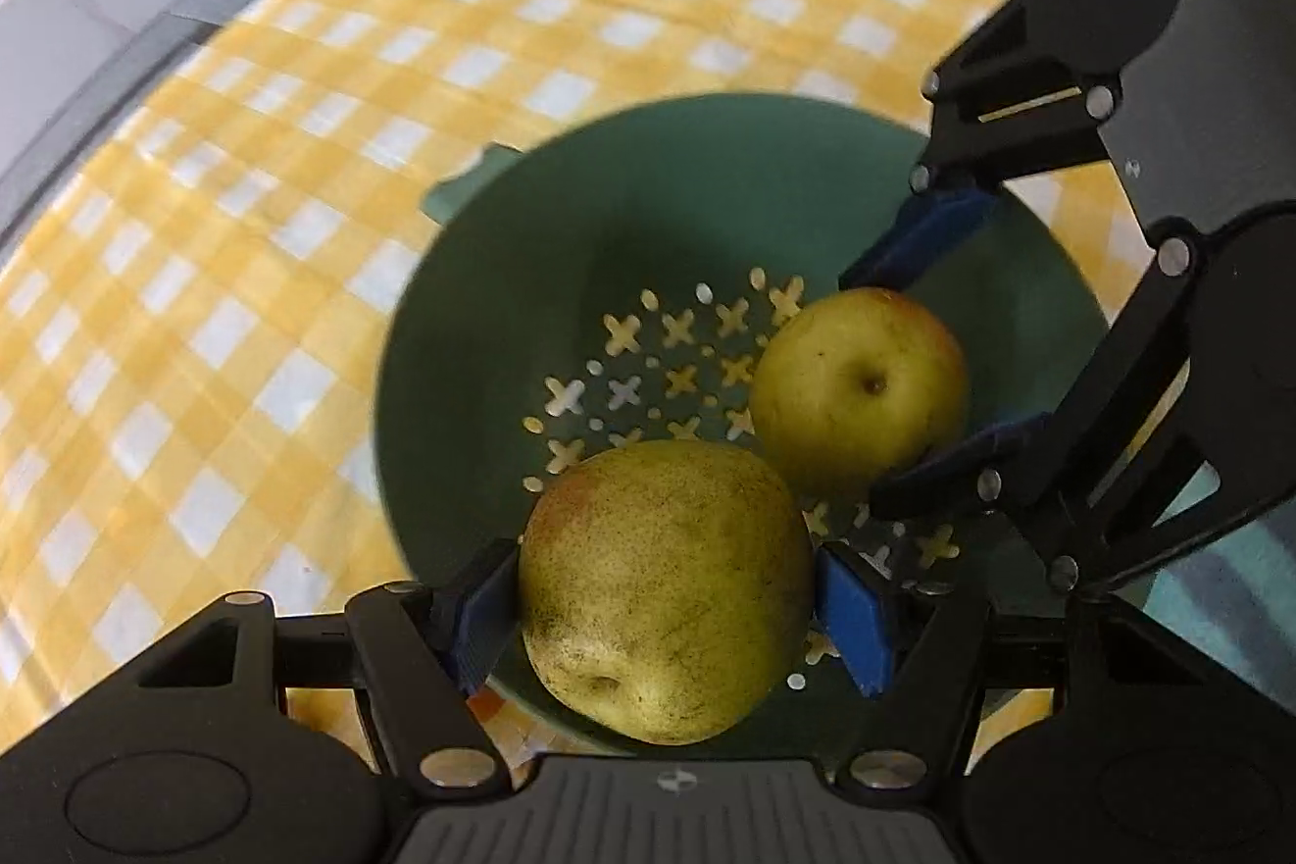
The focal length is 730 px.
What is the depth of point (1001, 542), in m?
0.205
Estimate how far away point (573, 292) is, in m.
0.247
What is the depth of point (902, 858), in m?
0.047
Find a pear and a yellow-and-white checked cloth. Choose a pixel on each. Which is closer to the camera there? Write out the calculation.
Pear: at (664, 560), depth ≈ 11.9 cm
Yellow-and-white checked cloth: at (141, 428), depth ≈ 26.0 cm
Comparison: 11.9 < 26.0
Closer: pear
